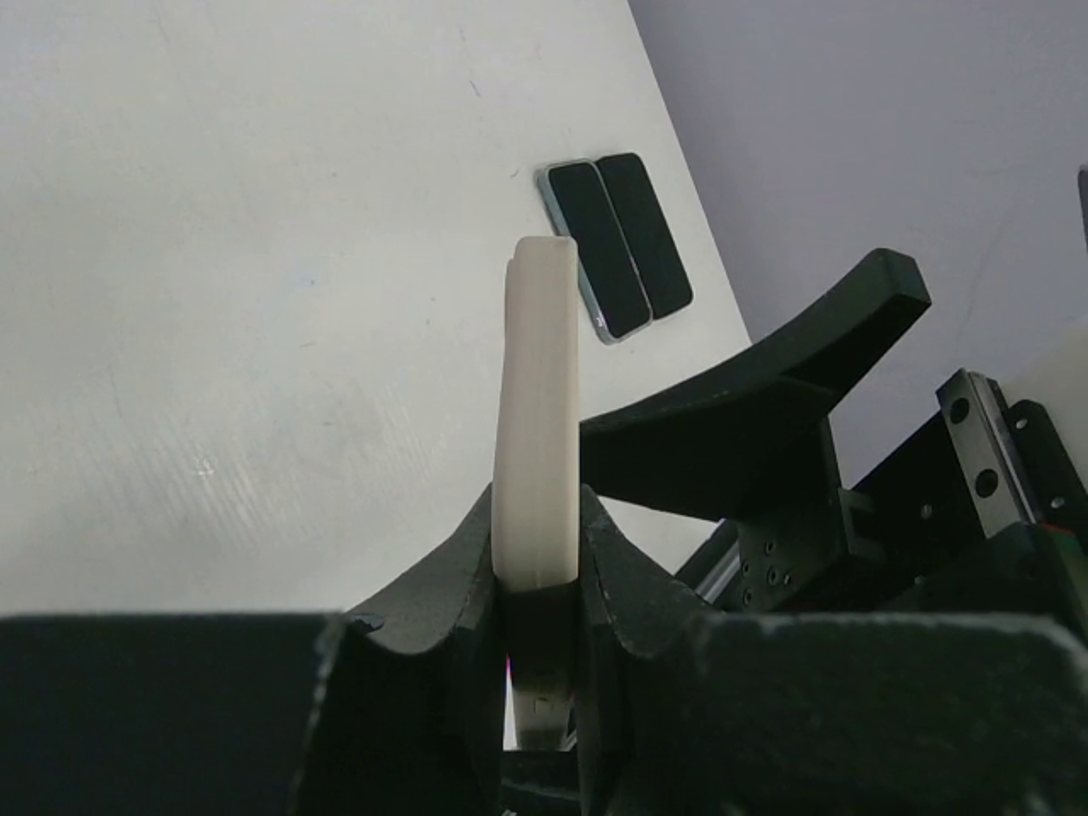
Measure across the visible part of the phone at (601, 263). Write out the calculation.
Physical size: about 15.0 cm
Endpoints: (562, 163), (629, 334)
Size in the image = sqrt((629 - 562)^2 + (334 - 163)^2) = 184 px
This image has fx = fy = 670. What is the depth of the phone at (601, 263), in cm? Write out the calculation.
Distance from the camera = focal length * physical size / size in the image = 670 * 15.0 / 184 = 54.6 cm
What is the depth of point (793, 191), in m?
0.712
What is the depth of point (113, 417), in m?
0.286
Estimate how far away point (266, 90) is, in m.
0.370
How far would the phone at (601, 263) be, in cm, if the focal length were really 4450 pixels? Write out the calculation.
Distance from the camera = focal length * physical size / size in the image = 4450 * 15.0 / 184 = 362.8 cm
